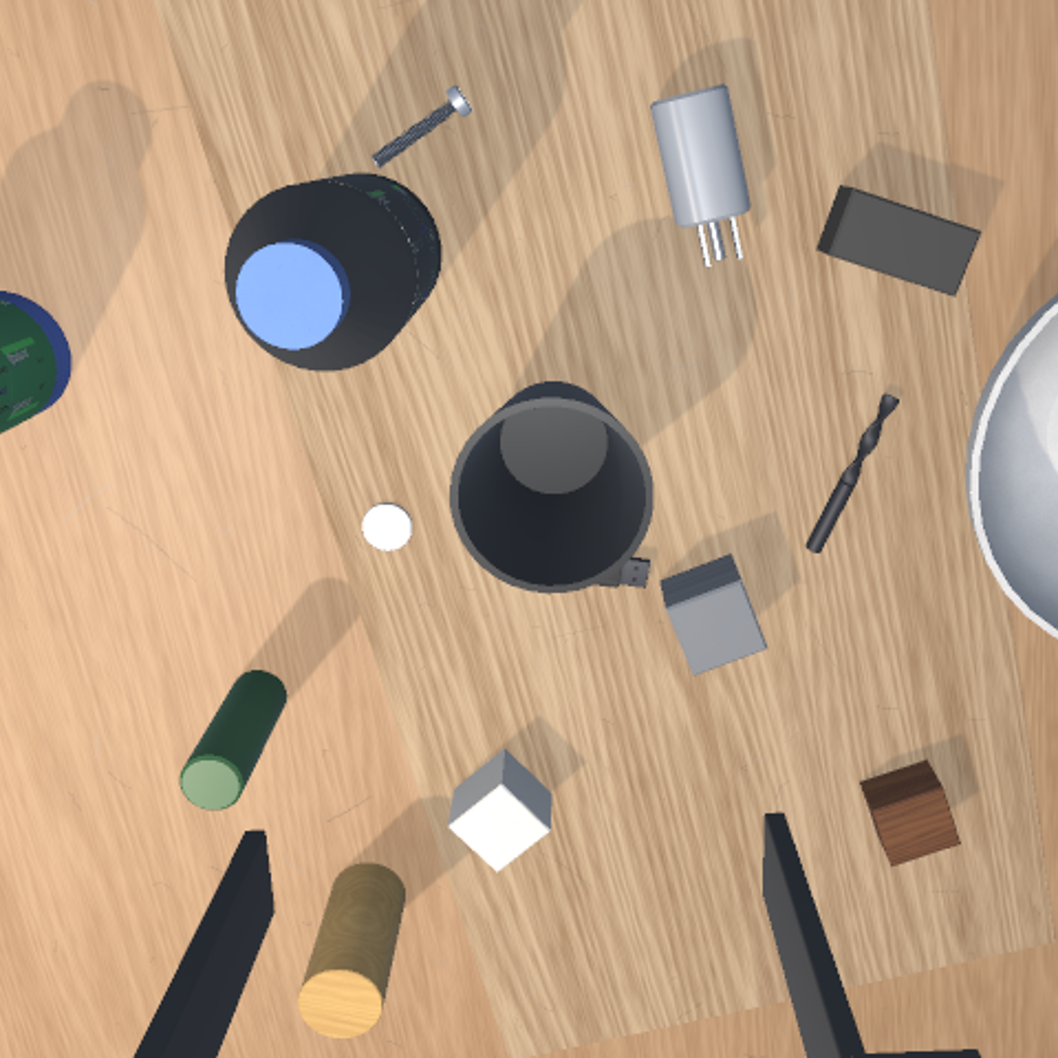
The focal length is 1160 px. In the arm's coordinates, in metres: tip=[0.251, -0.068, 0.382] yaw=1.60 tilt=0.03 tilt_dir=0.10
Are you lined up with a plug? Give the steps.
Plug: pixel (702, 164)
Spot straight below the gripper: (548, 390)
Offset right in the image: about 0.060 m
Offset up in the image: about 0.088 m
Image right, in the arm's axes = (cos(yaw), sin(yaw)) = (cos(1.60), sin(1.60)) = (-0.029, 1.000)
Image up, in the arm's axes = (-sin(yaw), cos(yaw)) = (-1.000, -0.029)
Move = offset right * image right + offset up * image up = 0.060 * (-0.029, 1.000) + 0.088 * (-1.000, -0.029) = (-0.090, 0.057) m
New position = tip + move = (0.251, -0.068) + (-0.090, 0.057) = (0.161, -0.011) m
Length of the move = sqrt((-0.090)^2 + 0.057^2) = 0.107 m
Lined up (within 0.02 m)? 0.107 >= 0.02, so no
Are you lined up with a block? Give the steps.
Block: pixel (713, 616)
Spot straight below the gripper: (548, 390)
Offset right in the image: about 0.065 m
Offset up in the image: about -0.090 m
Image right, in the arm's axes = (cos(yaw), sin(yaw)) = (cos(1.60), sin(1.60)) = (-0.029, 1.000)
Image up, in the arm's axes = (-sin(yaw), cos(yaw)) = (-1.000, -0.029)
Move = offset right * image right + offset up * image up = 0.065 * (-0.029, 1.000) + (-0.090) * (-1.000, -0.029) = (0.088, 0.068) m
New position = tip + move = (0.251, -0.068) + (0.088, 0.068) = (0.339, 0.000) m
Length of the move = sqrt(0.088^2 + 0.068^2) = 0.111 m
Lined up (within 0.02 m)? 0.111 >= 0.02, so no
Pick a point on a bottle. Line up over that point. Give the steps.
Bottle: pixel (331, 270)
Spot straight below the gripper: (548, 390)
Offset right in the image: about -0.057 m
Offset up in the image: about 0.065 m
Image right, in the arm's axes = (cos(yaw), sin(yaw)) = (cos(1.60), sin(1.60)) = (-0.029, 1.000)
Image up, in the arm's axes = (-sin(yaw), cos(yaw)) = (-1.000, -0.029)
Move = offset right * image right + offset up * image up = -0.057 * (-0.029, 1.000) + 0.065 * (-1.000, -0.029) = (-0.063, -0.059) m
New position = tip + move = (0.251, -0.068) + (-0.063, -0.059) = (0.188, -0.127) m
Length of the move = sqrt((-0.063)^2 + (-0.059)^2) = 0.086 m
Lined up to begin with (within 0.02 m)? 0.086 >= 0.02, so no
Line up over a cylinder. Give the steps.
Cylinder: pixel (234, 741)
Spot straight below the gripper: (548, 390)
Offset right in the image: about -0.128 m
Offset up in the image: about -0.126 m
Image right, in the arm's axes = (cos(yaw), sin(yaw)) = (cos(1.60), sin(1.60)) = (-0.029, 1.000)
Image up, in the arm's axes = (-sin(yaw), cos(yaw)) = (-1.000, -0.029)
Move = offset right * image right + offset up * image up = -0.128 * (-0.029, 1.000) + (-0.126) * (-1.000, -0.029) = (0.130, -0.124) m
New position = tip + move = (0.251, -0.068) + (0.130, -0.124) = (0.381, -0.192) m
Length of the move = sqrt(0.130^2 + (-0.124)^2) = 0.180 m
Lined up to begin with (within 0.02 m)? 0.180 >= 0.02, so no
